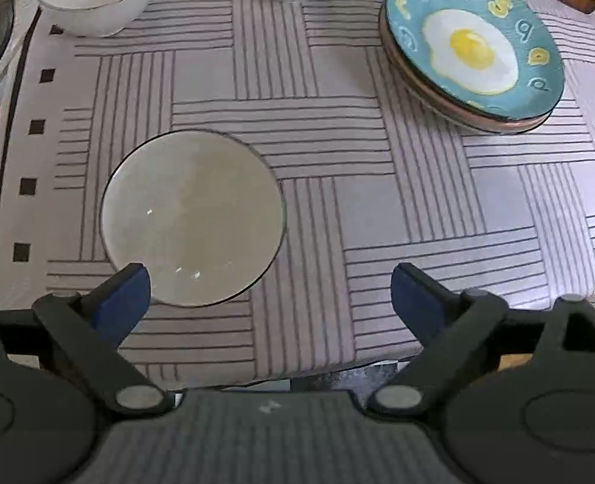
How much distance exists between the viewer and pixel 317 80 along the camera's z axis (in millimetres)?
373

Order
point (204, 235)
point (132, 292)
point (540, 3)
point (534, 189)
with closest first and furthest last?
point (132, 292) < point (204, 235) < point (534, 189) < point (540, 3)

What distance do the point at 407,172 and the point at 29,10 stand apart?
1.350 ft

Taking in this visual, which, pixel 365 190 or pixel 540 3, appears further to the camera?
pixel 540 3

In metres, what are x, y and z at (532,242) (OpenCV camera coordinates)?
(0.207, 0.008, 0.353)

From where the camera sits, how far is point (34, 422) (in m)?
0.05

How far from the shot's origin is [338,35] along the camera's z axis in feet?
1.29

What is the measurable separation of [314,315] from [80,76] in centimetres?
28.7

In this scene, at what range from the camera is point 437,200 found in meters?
0.35

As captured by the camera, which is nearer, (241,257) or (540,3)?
(241,257)

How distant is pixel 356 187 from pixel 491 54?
0.672ft

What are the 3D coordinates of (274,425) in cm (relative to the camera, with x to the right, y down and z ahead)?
(-0.3, 2.7, 6.0)

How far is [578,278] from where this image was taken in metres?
0.35

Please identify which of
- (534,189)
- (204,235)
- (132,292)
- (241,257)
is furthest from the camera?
(534,189)

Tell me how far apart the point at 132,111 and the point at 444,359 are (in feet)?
1.11

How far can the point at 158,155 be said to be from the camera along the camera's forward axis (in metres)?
0.28

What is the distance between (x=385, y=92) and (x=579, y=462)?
1.224ft

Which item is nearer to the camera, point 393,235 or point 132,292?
point 132,292

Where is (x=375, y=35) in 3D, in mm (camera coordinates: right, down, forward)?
(80, -200, 398)

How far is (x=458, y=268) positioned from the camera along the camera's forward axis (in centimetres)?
33.8

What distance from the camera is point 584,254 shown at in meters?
0.36

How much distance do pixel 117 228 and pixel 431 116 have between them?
0.28 meters

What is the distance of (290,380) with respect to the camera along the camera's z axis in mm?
306
